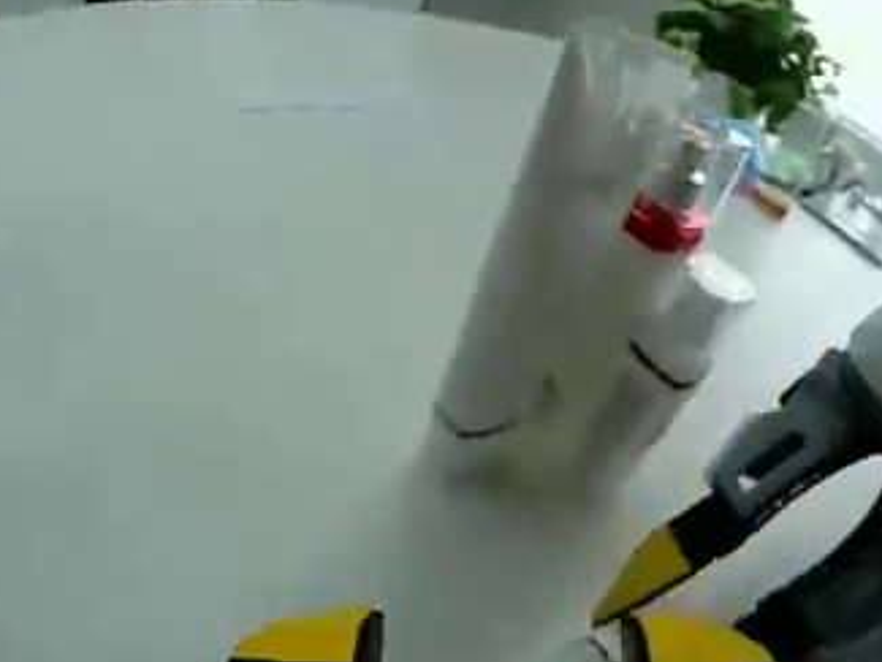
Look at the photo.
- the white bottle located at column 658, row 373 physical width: 3.0cm
